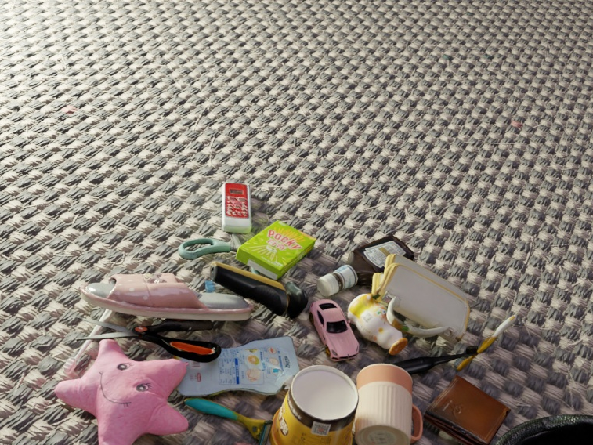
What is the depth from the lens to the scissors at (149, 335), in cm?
107.1
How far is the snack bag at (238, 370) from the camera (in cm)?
108.5
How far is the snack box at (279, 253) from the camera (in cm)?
127.3
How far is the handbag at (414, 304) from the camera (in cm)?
116.9
